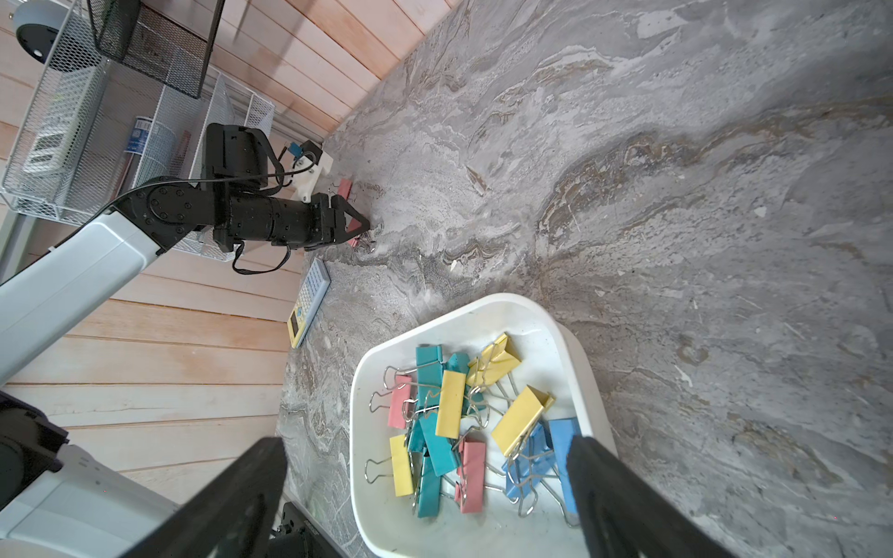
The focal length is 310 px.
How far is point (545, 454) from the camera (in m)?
0.229
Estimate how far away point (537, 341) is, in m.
0.265
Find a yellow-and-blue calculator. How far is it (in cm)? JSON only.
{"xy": [309, 302], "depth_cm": 62.0}
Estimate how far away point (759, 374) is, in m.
0.170
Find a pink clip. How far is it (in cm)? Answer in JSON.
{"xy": [354, 225], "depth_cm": 50.1}
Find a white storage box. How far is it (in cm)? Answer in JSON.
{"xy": [476, 321], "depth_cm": 26.0}
